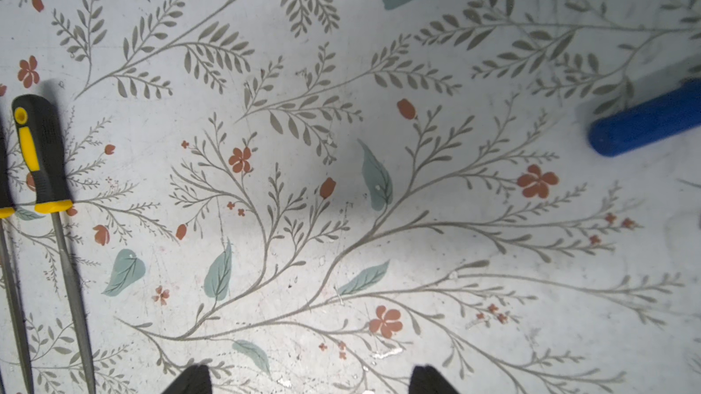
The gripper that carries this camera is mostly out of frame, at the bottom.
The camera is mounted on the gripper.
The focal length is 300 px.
Measured at the fingertips, my distance to the blue cylinder located at (660, 116) is 157 mm.
